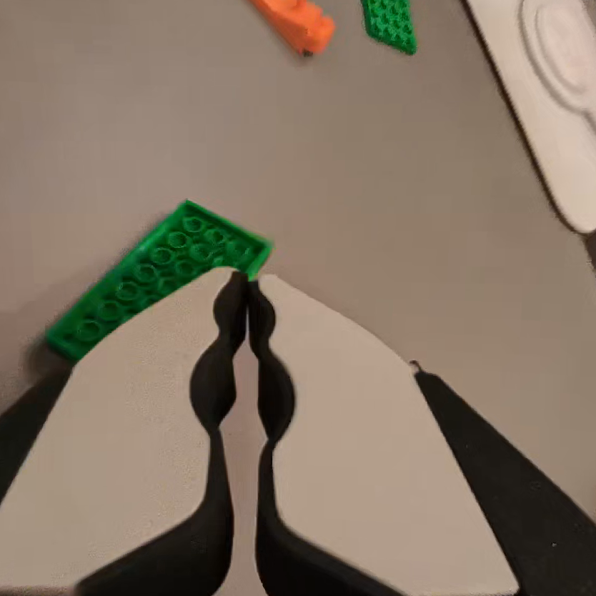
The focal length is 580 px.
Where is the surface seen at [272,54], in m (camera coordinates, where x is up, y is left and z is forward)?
(0.099, 0.012, 0.240)

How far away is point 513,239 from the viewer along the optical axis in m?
0.32

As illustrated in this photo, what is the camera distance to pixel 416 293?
259 mm

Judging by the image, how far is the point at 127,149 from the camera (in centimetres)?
18.4

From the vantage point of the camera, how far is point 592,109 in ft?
1.36

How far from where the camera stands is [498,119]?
0.35 meters

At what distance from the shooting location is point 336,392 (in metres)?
0.09

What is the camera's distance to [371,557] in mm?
67

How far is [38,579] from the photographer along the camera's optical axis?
0.198 feet

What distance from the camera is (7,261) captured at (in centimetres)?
15.0
